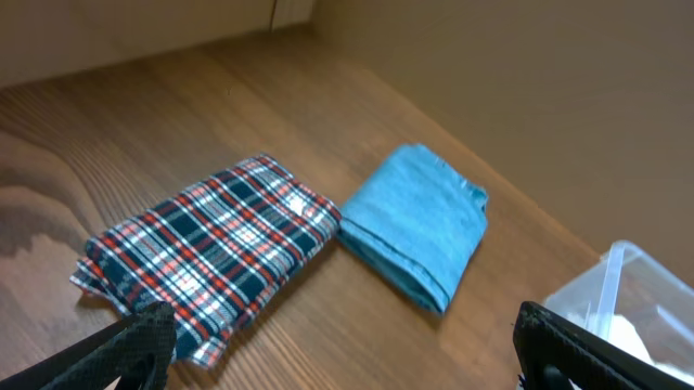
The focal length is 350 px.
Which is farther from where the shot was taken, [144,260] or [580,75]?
[580,75]

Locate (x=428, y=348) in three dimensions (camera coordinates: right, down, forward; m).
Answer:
(0.093, 0.175, 0.401)

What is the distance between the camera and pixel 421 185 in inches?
19.60

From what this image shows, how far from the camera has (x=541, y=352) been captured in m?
0.08

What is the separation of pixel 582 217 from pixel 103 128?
74.0 centimetres

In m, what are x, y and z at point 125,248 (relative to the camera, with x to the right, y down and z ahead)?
(-0.196, 0.046, 0.307)

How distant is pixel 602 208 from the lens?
57.6 cm

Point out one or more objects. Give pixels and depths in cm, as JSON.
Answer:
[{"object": "plaid cloth", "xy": [211, 249], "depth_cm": 33.3}, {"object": "container", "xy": [628, 293], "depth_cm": 44.6}, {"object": "denim", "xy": [418, 221], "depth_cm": 45.5}]

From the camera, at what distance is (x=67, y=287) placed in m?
0.32

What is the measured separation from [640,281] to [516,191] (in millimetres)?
247

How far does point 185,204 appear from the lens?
1.149 feet

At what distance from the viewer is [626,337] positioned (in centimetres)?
41.4

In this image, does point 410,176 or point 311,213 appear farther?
point 410,176

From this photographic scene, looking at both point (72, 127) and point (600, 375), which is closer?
point (600, 375)

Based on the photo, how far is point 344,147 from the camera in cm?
55.9

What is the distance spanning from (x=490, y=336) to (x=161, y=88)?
22.15 inches

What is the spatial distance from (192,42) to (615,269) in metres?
0.68

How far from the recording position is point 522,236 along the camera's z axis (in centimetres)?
57.3
